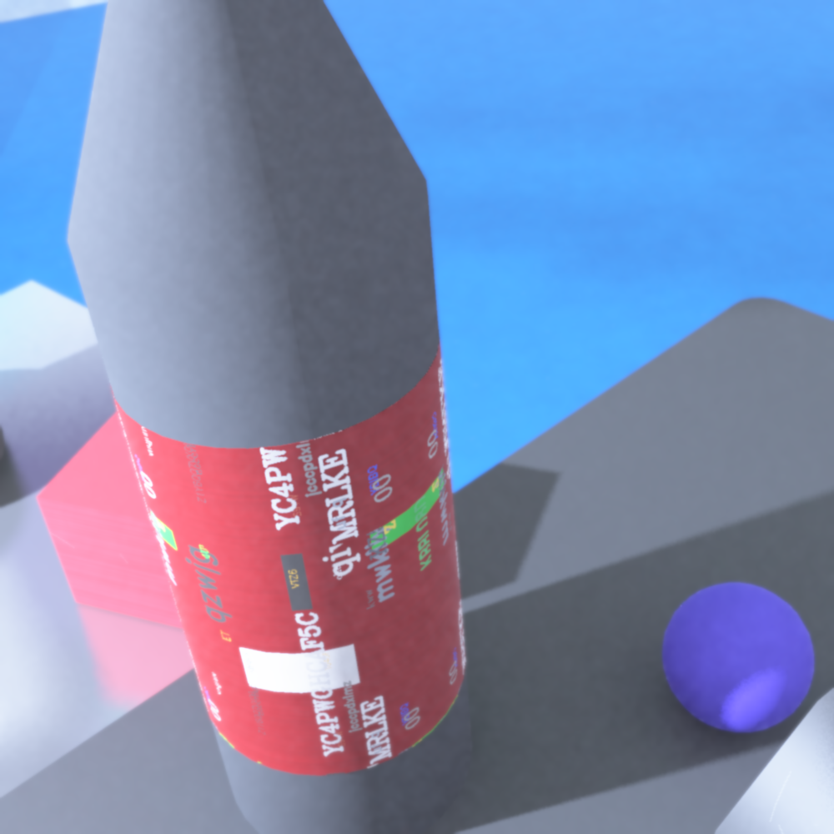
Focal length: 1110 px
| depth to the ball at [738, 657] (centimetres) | 31 |
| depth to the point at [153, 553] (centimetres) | 37 |
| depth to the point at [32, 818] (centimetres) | 33 |
